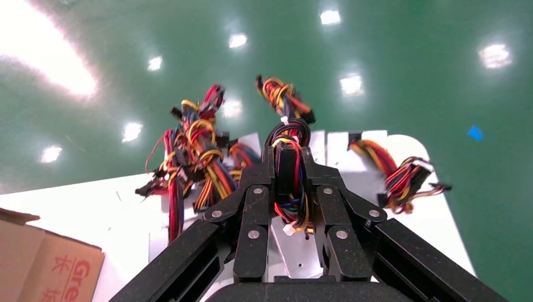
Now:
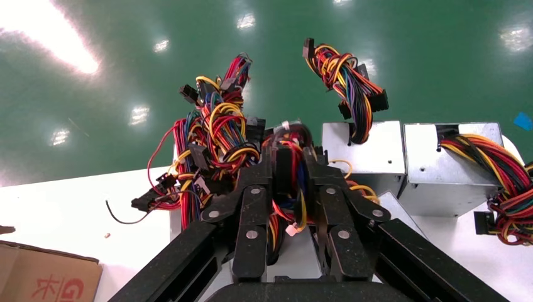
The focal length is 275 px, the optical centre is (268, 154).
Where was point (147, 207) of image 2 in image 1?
[146, 193]
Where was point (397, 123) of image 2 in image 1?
[323, 131]
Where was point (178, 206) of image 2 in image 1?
[167, 191]
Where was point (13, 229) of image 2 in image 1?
[39, 218]
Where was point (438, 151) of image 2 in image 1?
[347, 151]
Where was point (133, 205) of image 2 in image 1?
[136, 192]
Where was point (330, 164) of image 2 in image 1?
hidden
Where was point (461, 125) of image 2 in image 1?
[363, 133]
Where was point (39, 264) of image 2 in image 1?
[58, 246]
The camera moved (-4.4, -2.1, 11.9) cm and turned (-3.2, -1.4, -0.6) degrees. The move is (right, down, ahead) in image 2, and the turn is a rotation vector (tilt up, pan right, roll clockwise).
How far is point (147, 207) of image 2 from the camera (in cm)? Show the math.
In image 1: (146, 193)
Lens distortion: small
With the camera's turn undone = (146, 193) rotated by (3.2, 1.4, 0.6) degrees = (154, 176)
Shift in y = 176 - 207 = -31 px
Pixels from centre = 176 - 154 = 22 px
Depth = (focal length × move down - pixels from centre × move ahead) / shift = (275 × (-2.1) - 22 × 11.9) / (-31) = (-577.5 - 261.8) / (-31) = -839.3 / (-31) = 27.1 cm
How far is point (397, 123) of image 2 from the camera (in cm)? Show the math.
In image 1: (323, 131)
Lens distortion: small
With the camera's turn undone = (323, 131) rotated by (3.2, 1.4, 0.6) degrees = (331, 116)
Shift in x = 331 - 397 = -66 px
Pixels from centre = 331 - 268 = 63 px
Depth = (focal length × move right - pixels from centre × move ahead) / shift = (275 × (-4.4) - 63 × 11.9) / (-66) = (-1210 - 749.7) / (-66) = -1959.7 / (-66) = 29.7 cm
